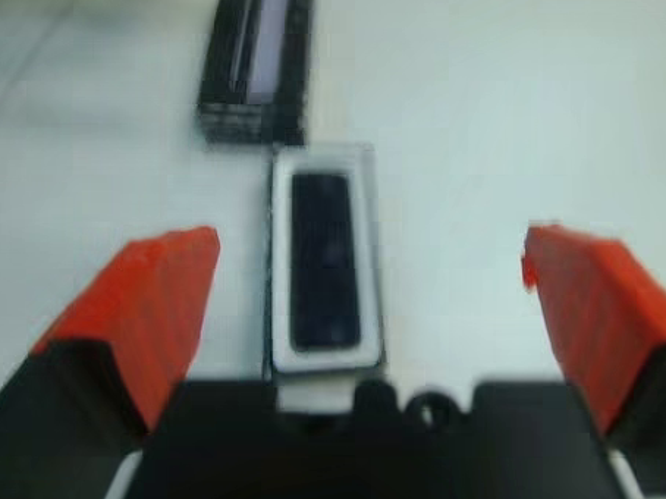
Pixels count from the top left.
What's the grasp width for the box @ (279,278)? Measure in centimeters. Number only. 4.6
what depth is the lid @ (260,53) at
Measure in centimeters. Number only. 22.1
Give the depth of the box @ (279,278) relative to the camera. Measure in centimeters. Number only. 17.9
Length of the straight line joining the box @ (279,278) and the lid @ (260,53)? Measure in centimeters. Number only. 12.2
